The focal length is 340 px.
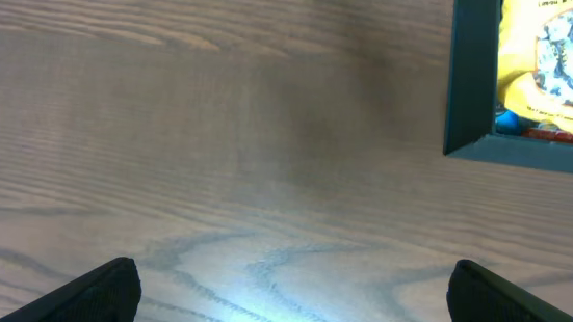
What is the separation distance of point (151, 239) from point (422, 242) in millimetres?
253

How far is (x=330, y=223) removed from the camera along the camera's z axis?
0.314 m

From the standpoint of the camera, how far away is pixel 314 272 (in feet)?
1.009

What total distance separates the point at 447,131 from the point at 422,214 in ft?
0.278

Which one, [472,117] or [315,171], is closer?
[472,117]

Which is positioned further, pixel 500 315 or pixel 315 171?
pixel 315 171

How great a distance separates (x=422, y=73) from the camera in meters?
0.336

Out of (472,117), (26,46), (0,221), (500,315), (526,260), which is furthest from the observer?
(26,46)

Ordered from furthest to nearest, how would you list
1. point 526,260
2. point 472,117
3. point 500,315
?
point 526,260, point 472,117, point 500,315

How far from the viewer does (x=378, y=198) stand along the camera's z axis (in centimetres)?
31.6

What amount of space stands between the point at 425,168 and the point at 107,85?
33.1 cm

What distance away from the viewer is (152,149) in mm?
335

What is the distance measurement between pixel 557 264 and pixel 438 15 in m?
0.265

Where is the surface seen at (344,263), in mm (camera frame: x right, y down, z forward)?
(53, 93, 308)

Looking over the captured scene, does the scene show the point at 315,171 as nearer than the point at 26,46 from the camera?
Yes

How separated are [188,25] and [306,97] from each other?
0.149m

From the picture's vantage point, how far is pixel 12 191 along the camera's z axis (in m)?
0.335

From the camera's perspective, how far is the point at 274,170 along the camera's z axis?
326mm

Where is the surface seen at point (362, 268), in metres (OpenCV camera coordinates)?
(0.069, 0.098, 0.306)

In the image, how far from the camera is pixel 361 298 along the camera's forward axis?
302mm

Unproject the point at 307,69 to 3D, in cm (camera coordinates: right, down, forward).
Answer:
(2.1, -9.4, 34.3)

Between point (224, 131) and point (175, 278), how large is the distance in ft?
0.479

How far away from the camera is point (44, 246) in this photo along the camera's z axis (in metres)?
0.323
